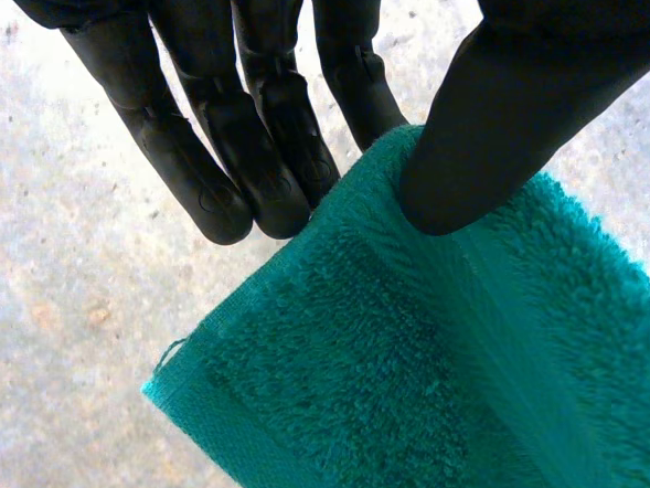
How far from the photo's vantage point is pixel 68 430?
527 millimetres

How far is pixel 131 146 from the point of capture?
1.852 feet

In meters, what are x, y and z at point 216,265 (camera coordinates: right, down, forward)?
(-0.145, 0.029, 0.582)

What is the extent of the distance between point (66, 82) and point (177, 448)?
0.490 metres

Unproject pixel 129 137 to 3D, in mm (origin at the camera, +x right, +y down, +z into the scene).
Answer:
(-255, -139, 565)

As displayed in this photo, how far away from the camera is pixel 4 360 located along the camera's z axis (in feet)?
1.687

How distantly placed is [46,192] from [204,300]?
0.773 feet

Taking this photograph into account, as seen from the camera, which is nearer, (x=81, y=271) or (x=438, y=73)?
(x=81, y=271)

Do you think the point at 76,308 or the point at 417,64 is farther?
the point at 417,64

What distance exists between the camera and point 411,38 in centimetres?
68.1

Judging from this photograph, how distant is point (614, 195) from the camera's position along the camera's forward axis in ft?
2.602

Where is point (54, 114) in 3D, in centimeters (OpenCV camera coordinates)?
(-34.1, -16.4, 54.5)

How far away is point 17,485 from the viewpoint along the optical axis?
50.9 centimetres

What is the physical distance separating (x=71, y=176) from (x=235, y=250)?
22.4cm

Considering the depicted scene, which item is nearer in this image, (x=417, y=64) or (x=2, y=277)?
(x=2, y=277)

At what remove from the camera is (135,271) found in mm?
557

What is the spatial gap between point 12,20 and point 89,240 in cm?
29.0

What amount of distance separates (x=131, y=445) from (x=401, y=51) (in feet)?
2.226

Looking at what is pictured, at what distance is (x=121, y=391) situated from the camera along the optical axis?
54.4cm

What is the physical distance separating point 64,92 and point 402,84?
0.475m

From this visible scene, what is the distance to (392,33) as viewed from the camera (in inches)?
26.61
